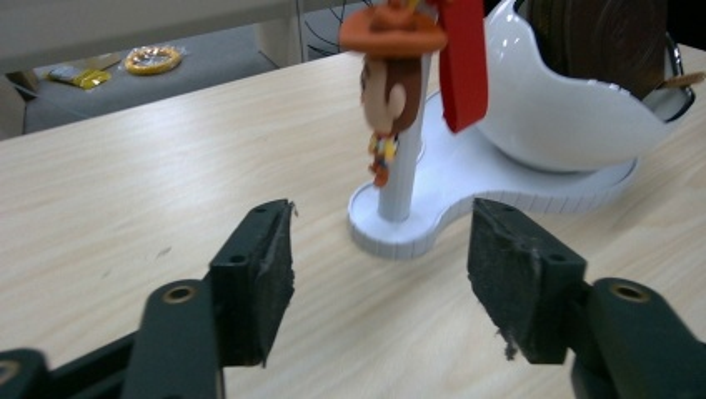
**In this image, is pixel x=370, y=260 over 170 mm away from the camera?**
Yep.

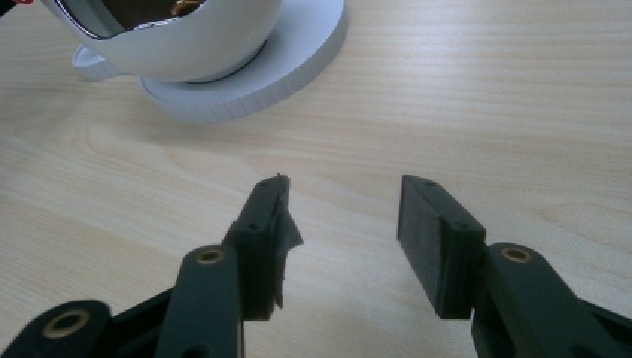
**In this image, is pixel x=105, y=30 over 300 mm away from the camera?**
Nope.

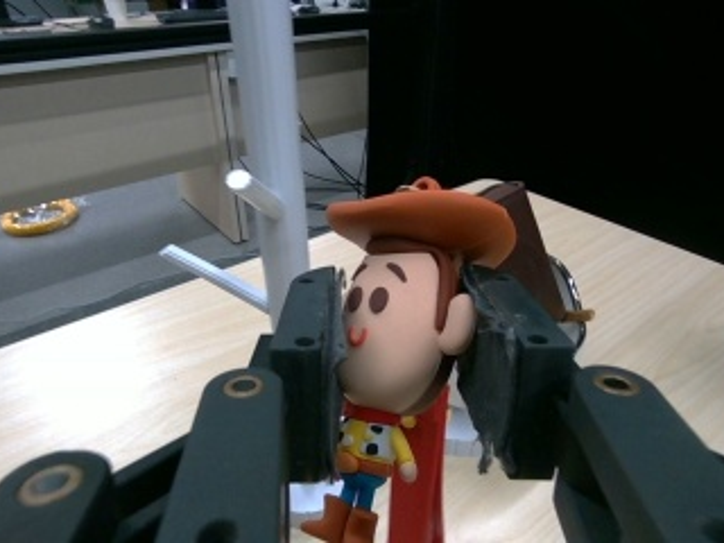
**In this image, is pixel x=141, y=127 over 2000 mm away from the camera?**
Nope.

